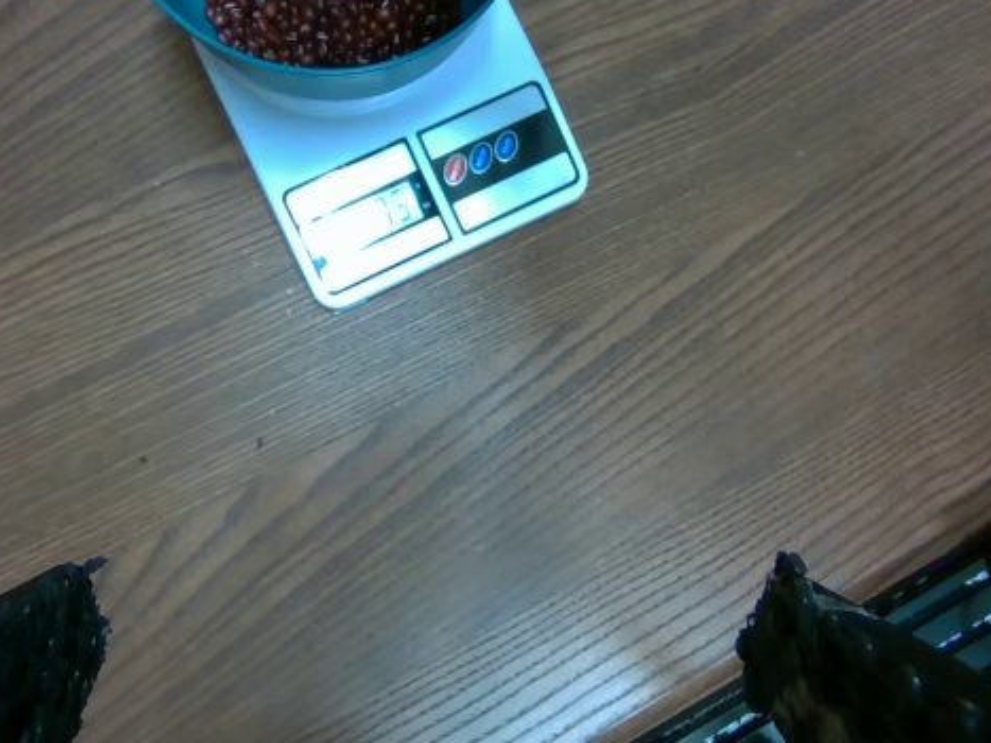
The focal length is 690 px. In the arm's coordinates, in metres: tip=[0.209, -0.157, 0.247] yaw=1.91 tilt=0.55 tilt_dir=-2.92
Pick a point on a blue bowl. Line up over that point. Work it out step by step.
Blue bowl: at (359, 81)
Where the gripper would land: (396, 475)
Error right in the picture ≈ -0.020 m
Error up in the picture ≈ 0.163 m
Picture right, in the arm's axes = (cos(yaw), sin(yaw)) = (cos(1.91), sin(1.91)) = (-0.333, 0.943)
Picture up, in the arm's axes = (-sin(yaw), cos(yaw)) = (-0.943, -0.333)
Move = error right * picture right + error up * picture up = -0.020 * (-0.333, 0.943) + 0.163 * (-0.943, -0.333) = (-0.147, -0.073) m
Target = tip + move = (0.209, -0.157) + (-0.147, -0.073) = (0.062, -0.230) m
Distance to move = sqrt((-0.147)^2 + (-0.073)^2) = 0.164 m
Lined up before moving (within 0.02 m)? 0.164 >= 0.02, so no
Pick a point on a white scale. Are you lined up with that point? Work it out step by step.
White scale: at (406, 173)
Where the gripper would land: (396, 475)
Error right in the picture ≈ 0.002 m
Error up in the picture ≈ 0.149 m
Picture right, in the arm's axes = (cos(yaw), sin(yaw)) = (cos(1.91), sin(1.91)) = (-0.333, 0.943)
Picture up, in the arm's axes = (-sin(yaw), cos(yaw)) = (-0.943, -0.333)
Move = error right * picture right + error up * picture up = 0.002 * (-0.333, 0.943) + 0.149 * (-0.943, -0.333) = (-0.141, -0.048) m
Target = tip + move = (0.209, -0.157) + (-0.141, -0.048) = (0.068, -0.205) m
Distance to move = sqrt((-0.141)^2 + (-0.048)^2) = 0.149 m
Lined up (within 0.02 m)? 0.149 >= 0.02, so no
